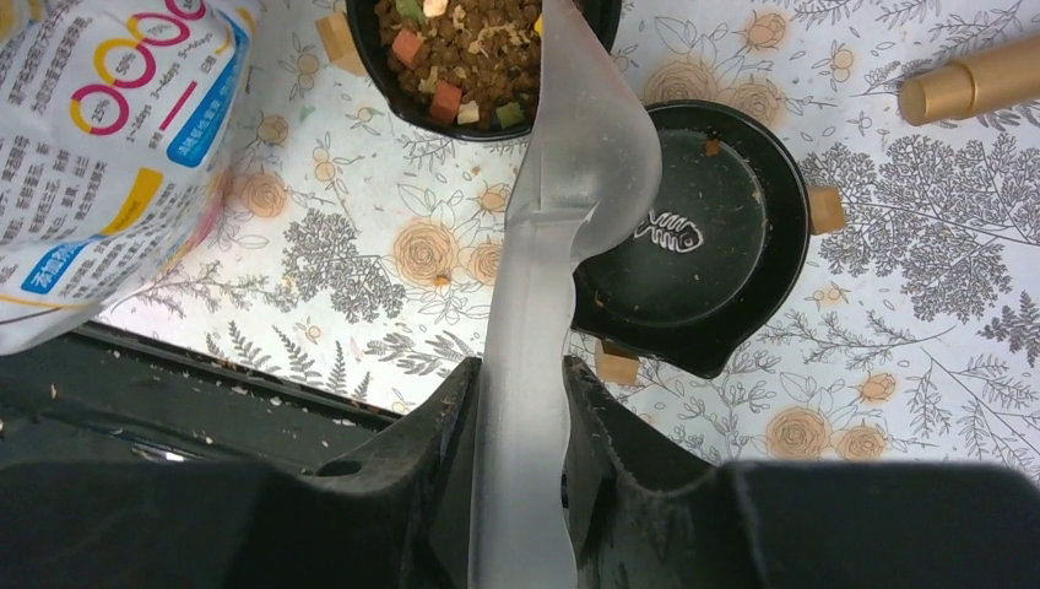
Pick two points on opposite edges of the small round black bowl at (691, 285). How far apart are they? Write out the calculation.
True span ≈ 12.2 cm
Edge pixels: (649, 355), (755, 122)
Span in pixels = √((755 - 649)² + (355 - 122)²) = 256 px
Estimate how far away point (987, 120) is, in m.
0.286
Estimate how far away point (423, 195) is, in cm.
31.8
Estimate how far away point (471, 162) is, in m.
0.312
